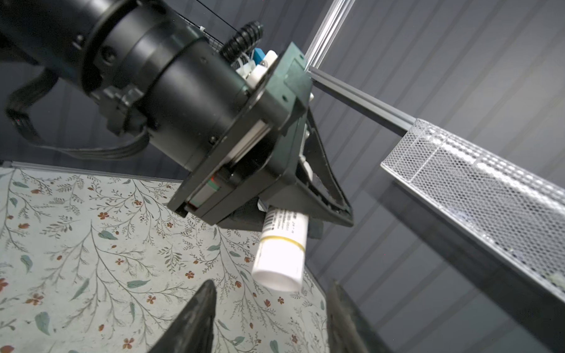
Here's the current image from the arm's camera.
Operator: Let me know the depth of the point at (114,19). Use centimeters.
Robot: 7.5 centimeters.
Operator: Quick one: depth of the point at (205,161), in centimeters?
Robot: 9.1 centimeters.
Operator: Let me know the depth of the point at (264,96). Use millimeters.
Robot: 70 millimeters.
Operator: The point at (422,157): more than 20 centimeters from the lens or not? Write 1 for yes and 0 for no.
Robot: 1
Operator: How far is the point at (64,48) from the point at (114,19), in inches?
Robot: 0.8 inches.
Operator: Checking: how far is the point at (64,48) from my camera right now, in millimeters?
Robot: 72 millimeters.
